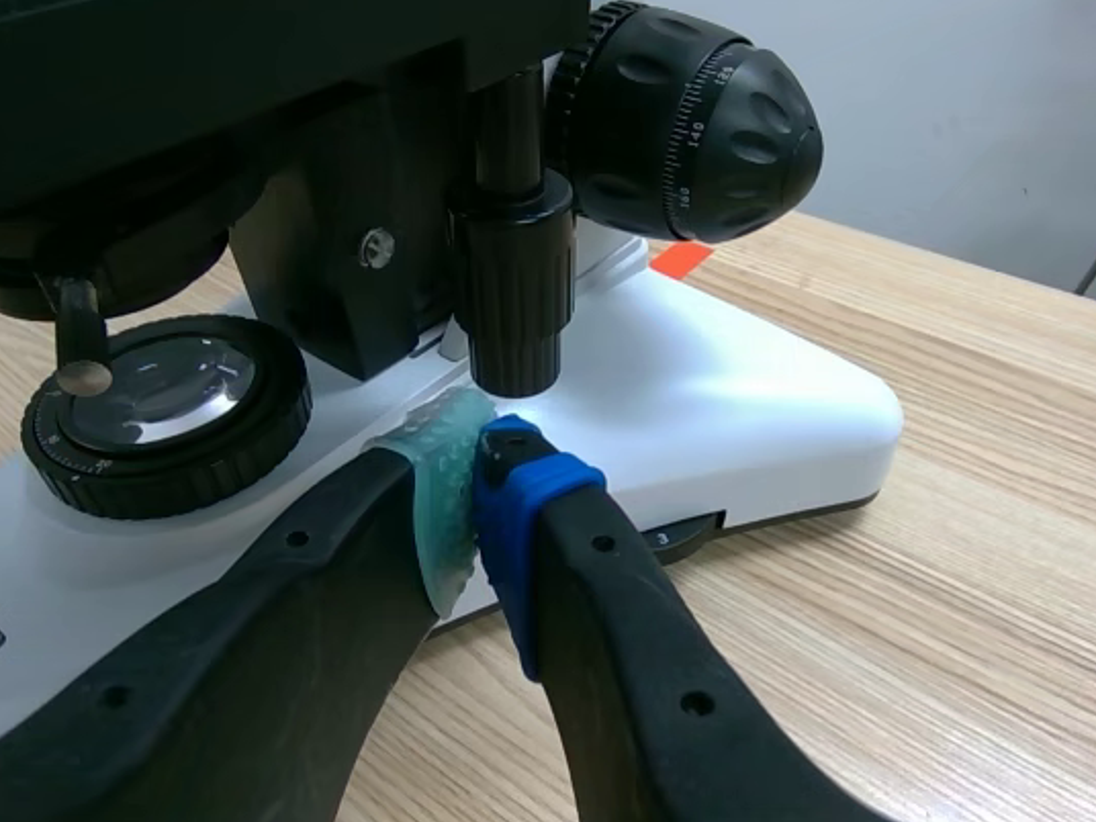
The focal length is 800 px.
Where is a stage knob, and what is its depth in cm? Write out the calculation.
Position in the image: (681, 127)
Opposite edges: (654, 236), (713, 25)
Size in pixels = sqrt((713 - 654)^2 + (236 - 25)^2) = 219 px
Actual size: about 5.0 cm
Distance from the camera = focal length * actual size / size in pixels = 800 * 5.0 / 219 = 18.3 cm
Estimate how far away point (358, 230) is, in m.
0.182
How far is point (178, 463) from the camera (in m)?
0.172
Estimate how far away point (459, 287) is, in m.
0.169
